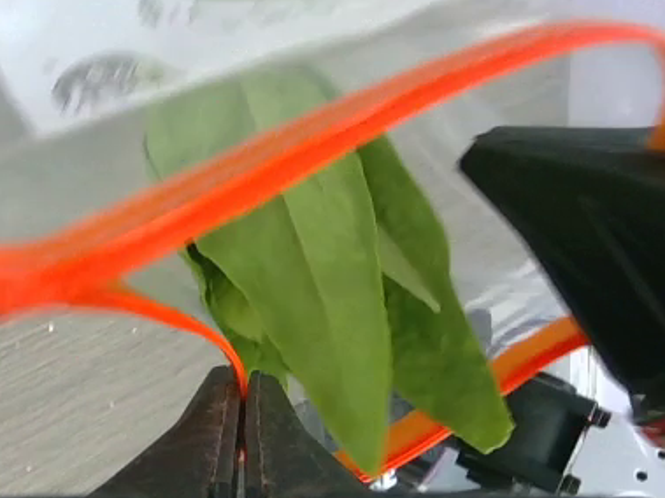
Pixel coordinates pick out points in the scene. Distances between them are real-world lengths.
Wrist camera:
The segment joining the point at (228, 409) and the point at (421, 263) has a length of 9.1 centimeters.
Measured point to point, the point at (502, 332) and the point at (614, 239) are 48.7 centimeters apart.
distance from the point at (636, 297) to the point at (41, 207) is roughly 23.3 centimeters
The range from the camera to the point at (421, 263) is 19.1 centimeters.
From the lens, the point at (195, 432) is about 10.0 centimeters away.
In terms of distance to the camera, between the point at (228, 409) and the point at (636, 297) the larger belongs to the point at (636, 297).
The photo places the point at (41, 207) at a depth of 29.1 centimeters.
